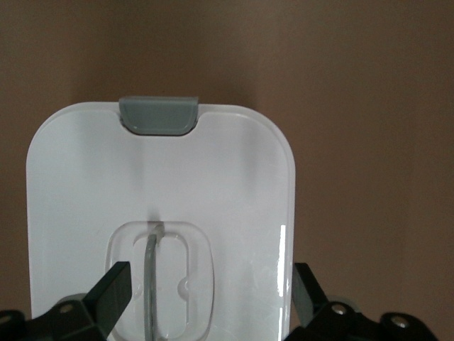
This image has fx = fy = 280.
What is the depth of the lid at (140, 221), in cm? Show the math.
Physical span ≈ 23.2 cm
Edges: (28, 221), (294, 221)
Apparent span = 294 − 28 = 266 px
Depth = focal length × physical span ÷ apparent span = 280 × 23.2 ÷ 266 = 24.4 cm
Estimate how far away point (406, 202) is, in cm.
40.3
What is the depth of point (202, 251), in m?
0.246
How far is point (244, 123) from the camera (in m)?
0.231
